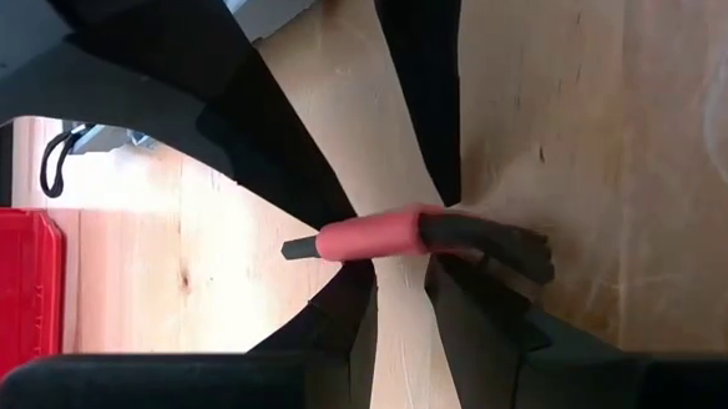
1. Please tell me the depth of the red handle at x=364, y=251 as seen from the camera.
8 cm
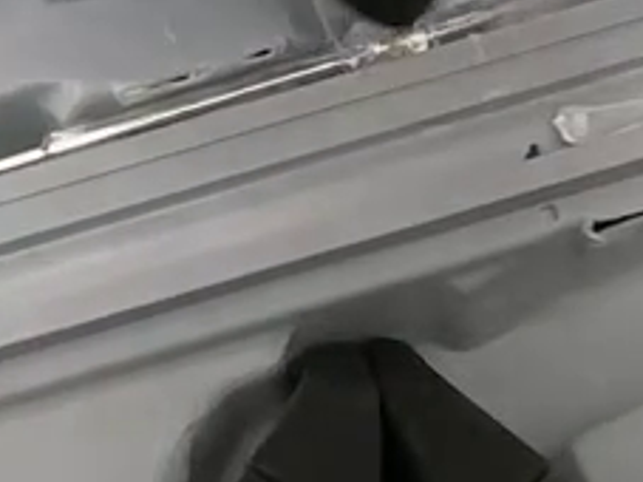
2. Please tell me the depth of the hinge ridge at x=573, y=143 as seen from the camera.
10 cm
